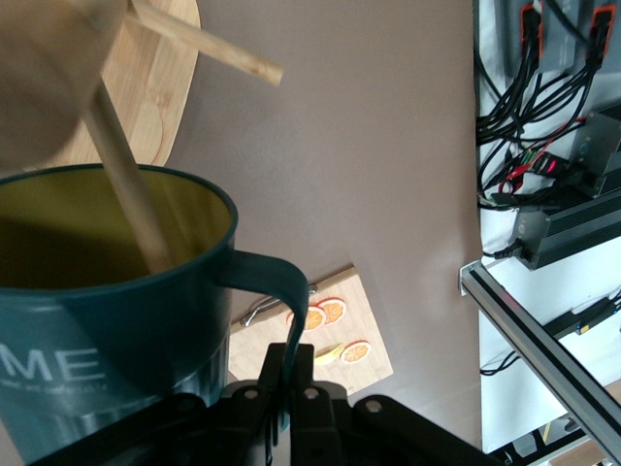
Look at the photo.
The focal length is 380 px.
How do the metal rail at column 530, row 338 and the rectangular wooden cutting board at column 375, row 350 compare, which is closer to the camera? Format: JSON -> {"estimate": "metal rail"}
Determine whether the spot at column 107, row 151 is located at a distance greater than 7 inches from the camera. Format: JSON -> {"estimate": false}
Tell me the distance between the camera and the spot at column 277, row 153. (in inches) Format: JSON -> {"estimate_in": 15.7}
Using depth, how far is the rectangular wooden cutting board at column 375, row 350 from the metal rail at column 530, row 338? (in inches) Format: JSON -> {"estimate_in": 9.9}
